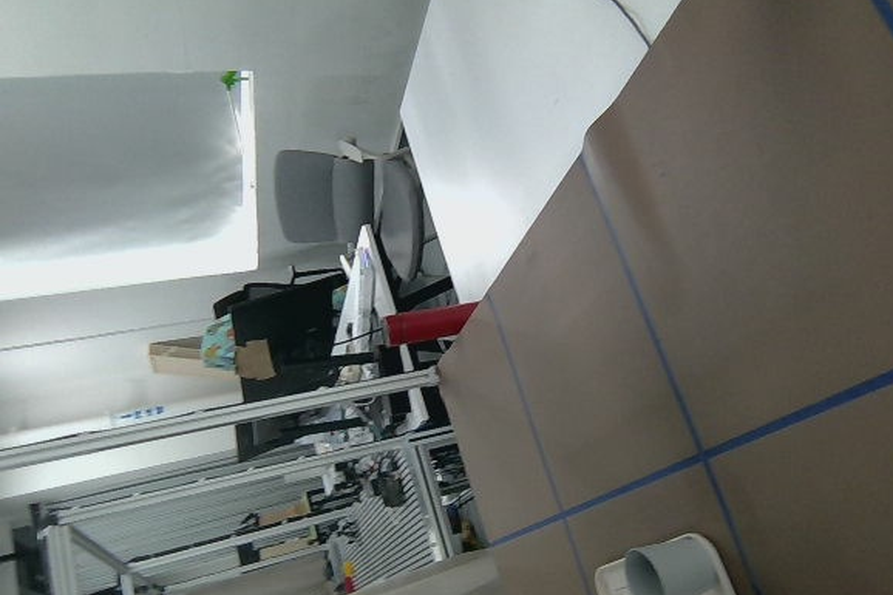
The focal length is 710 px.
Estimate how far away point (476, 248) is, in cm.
151.8
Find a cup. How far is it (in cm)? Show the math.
Pixel: (671, 572)
Endpoints: (630, 592), (706, 550)
Apparent size = sqrt((706 - 630)**2 + (592 - 550)**2) = 87 px
True size ~ 9.8 cm
Depth = focal length * true size / apparent size = 710 * 9.8 / 87 = 80.0 cm
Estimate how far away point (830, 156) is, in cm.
56.7
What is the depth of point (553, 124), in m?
1.140
